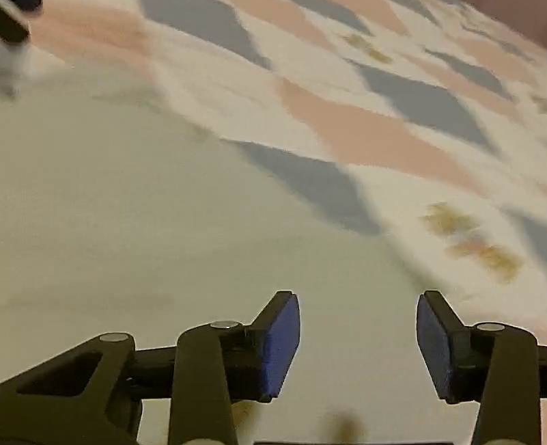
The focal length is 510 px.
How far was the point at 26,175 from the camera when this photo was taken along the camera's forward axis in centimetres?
26.6

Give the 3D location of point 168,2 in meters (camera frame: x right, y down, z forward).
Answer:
(-0.120, -0.232, 0.505)

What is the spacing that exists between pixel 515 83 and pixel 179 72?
0.616 meters

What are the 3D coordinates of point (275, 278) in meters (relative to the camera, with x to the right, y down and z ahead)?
(0.001, 0.029, 0.265)

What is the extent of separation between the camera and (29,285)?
0.212 metres

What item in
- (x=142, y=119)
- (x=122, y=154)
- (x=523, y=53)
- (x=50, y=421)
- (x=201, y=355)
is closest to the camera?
(x=50, y=421)

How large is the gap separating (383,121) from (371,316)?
0.260 meters

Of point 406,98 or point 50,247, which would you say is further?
point 406,98

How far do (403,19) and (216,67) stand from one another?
0.500 meters

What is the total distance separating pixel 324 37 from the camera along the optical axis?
1.967 ft

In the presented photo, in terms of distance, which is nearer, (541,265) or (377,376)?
(377,376)

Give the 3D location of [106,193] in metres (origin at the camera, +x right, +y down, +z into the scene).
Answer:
(-0.095, -0.015, 0.278)

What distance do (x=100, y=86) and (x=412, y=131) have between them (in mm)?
292

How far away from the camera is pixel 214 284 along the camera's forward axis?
0.247 metres

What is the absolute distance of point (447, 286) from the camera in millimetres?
319

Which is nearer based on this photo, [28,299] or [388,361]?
[28,299]

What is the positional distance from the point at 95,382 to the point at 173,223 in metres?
0.202

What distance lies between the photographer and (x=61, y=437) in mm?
60

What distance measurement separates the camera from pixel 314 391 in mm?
213

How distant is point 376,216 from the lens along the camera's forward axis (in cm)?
35.3

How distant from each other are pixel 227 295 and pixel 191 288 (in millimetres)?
17

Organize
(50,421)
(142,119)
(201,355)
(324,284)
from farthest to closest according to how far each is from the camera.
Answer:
(142,119), (324,284), (201,355), (50,421)

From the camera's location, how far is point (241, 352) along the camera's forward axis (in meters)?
0.100
